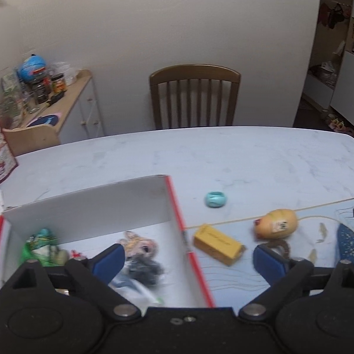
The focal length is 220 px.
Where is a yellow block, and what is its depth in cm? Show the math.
Pixel: (219, 244)
Opposite edges: (195, 231), (239, 257)
Size in the image = sqrt((239 - 195)^2 + (257 - 231)^2) = 51 px
Real size ≈ 7.7 cm
Depth = focal length * real size / size in the image = 220 * 7.7 / 51 = 33.2 cm
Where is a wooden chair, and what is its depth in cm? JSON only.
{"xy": [195, 97], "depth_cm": 108.4}
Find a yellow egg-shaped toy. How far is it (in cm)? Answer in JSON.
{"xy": [276, 224], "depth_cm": 32.8}
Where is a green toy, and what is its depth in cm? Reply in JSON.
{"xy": [41, 245], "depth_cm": 27.4}
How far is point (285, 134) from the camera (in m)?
0.583
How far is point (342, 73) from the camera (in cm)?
183.7
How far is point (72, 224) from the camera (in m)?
0.312
